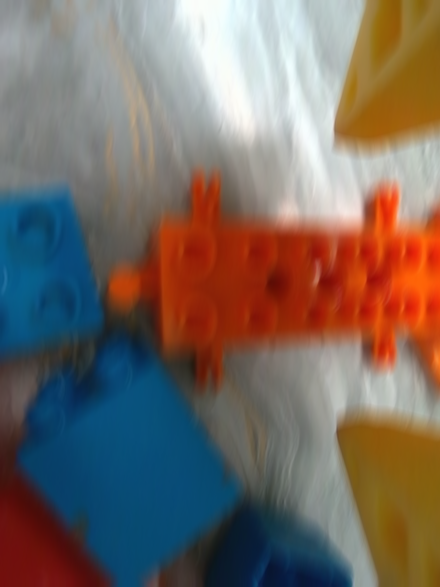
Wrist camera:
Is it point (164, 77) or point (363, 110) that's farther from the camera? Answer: point (164, 77)
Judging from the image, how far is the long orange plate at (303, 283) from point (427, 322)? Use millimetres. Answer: 47
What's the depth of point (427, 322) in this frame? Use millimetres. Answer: 112
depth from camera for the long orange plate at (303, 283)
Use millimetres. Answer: 97
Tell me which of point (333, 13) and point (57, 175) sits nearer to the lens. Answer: point (57, 175)
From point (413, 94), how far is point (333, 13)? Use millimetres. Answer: 71
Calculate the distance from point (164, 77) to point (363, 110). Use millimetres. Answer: 58
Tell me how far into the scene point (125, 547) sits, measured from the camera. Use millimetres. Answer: 73
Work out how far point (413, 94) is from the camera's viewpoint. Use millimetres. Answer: 68
